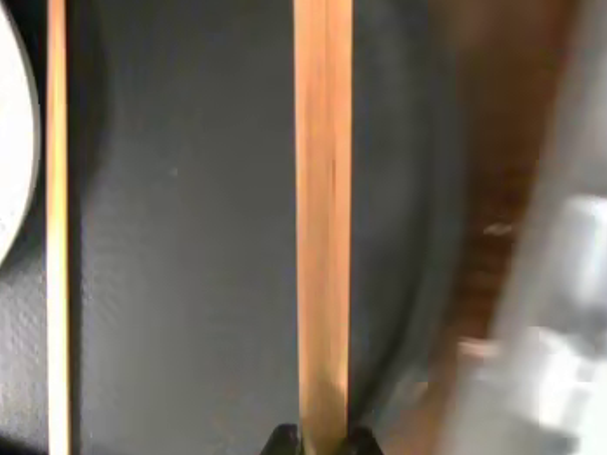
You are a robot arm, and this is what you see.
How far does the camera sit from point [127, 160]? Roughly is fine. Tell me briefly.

The z-distance from the camera to point [127, 160] is 228 mm.

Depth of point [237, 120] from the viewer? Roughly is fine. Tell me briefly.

The depth at point [237, 120] is 219 mm.

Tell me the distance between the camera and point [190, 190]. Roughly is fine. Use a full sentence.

Relative to the camera, point [190, 190] sits at a depth of 227 mm.

